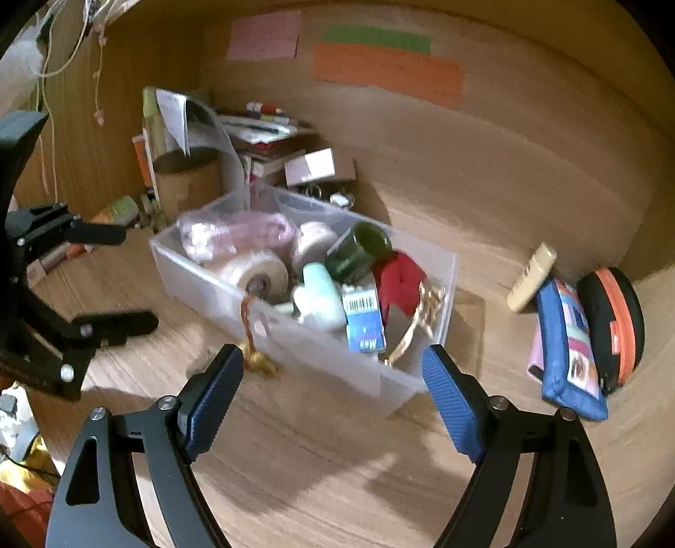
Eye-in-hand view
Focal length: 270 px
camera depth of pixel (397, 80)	26.5 cm.
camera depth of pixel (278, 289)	23.9 cm.
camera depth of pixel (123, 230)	16.3 cm.
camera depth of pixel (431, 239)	36.7 cm.
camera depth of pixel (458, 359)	24.3 cm.
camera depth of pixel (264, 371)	20.4 cm.
